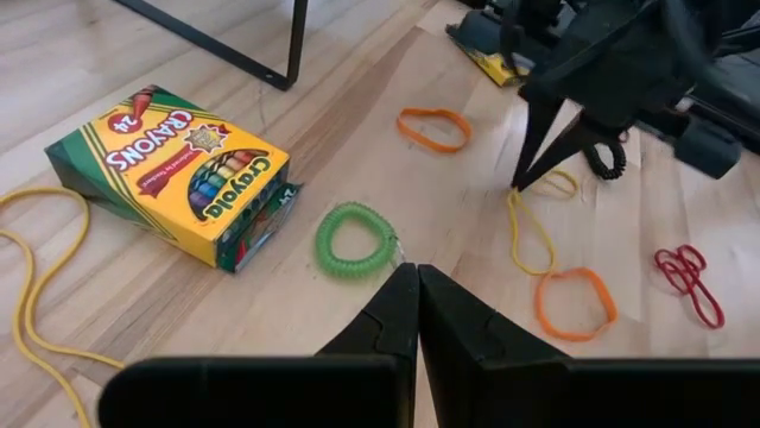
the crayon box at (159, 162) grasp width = 99 mm
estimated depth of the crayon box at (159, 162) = 200 mm
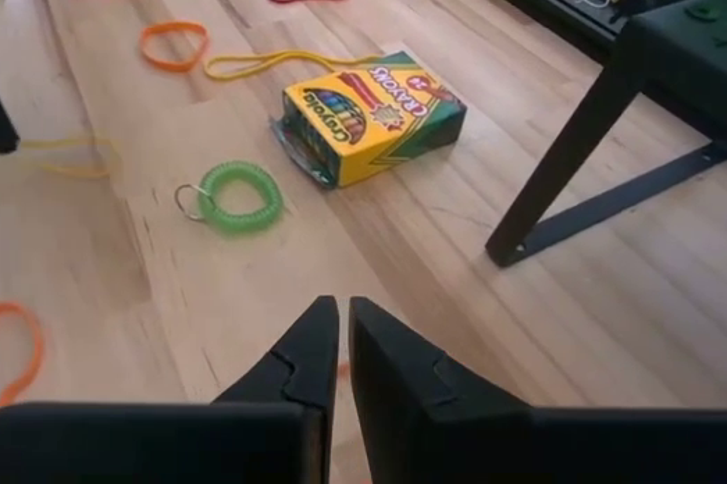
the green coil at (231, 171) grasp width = 49 mm
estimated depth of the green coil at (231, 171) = 276 mm
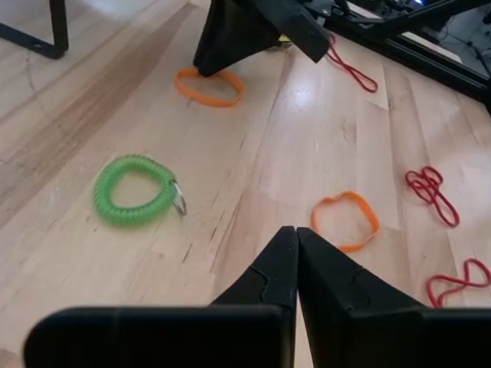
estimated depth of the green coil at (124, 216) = 192 mm
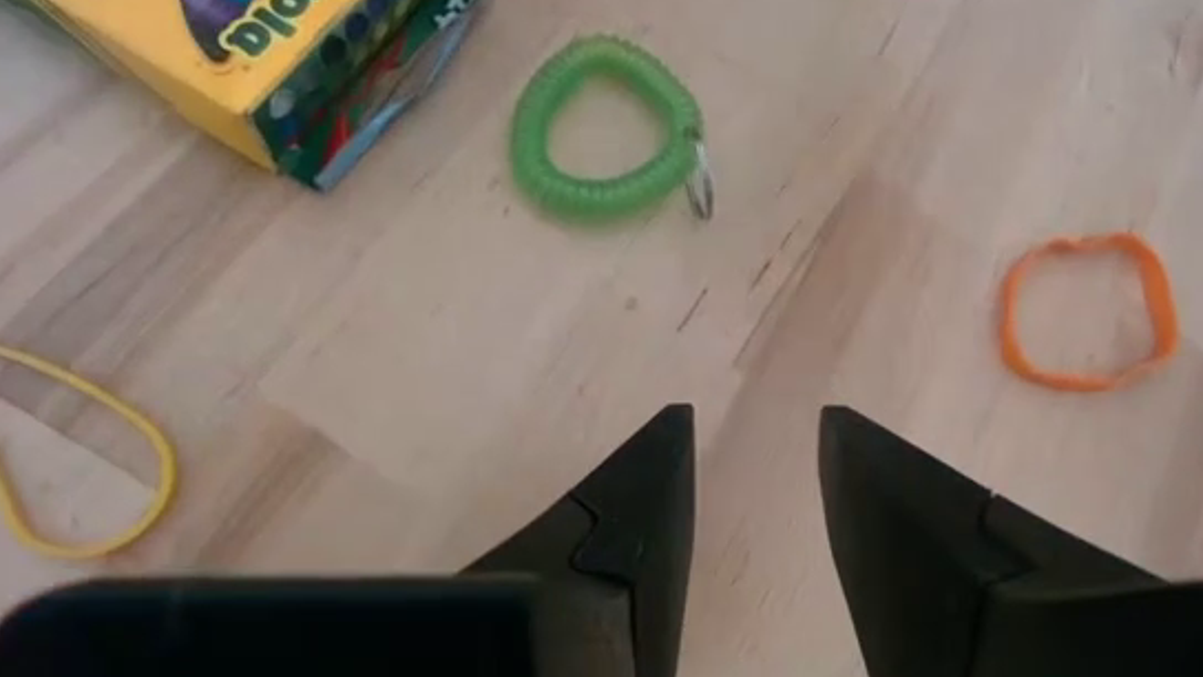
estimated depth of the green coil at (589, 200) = 180 mm
